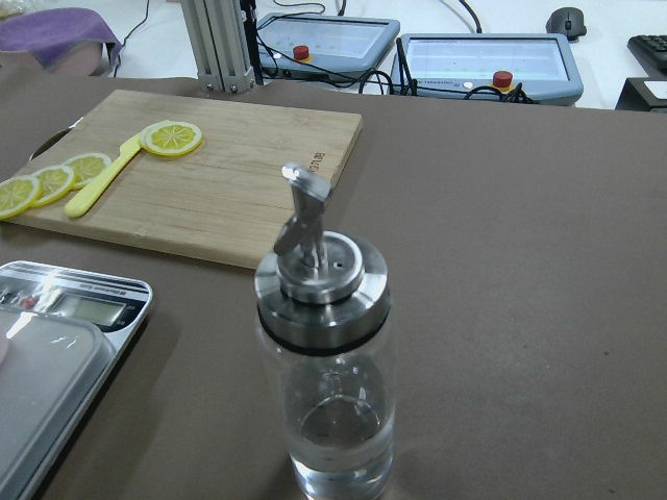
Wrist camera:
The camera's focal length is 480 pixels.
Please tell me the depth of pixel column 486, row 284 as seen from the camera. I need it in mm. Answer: 377 millimeters.
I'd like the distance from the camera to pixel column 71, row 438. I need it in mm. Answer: 306 millimeters.
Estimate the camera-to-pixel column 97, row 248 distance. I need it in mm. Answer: 431 millimeters.
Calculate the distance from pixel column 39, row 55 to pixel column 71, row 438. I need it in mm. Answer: 733 millimeters.
